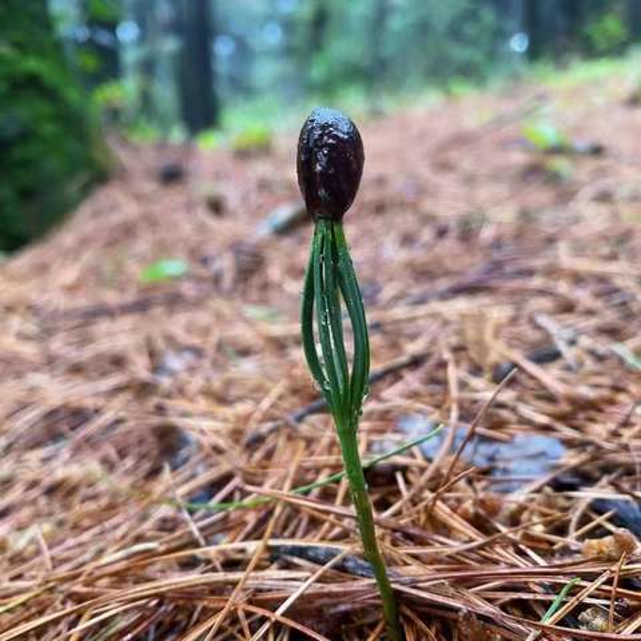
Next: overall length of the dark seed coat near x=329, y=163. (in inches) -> 0.4 in
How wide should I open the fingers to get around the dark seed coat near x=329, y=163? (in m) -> 0.006 m
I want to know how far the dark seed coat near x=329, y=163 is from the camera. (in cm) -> 9.2 cm
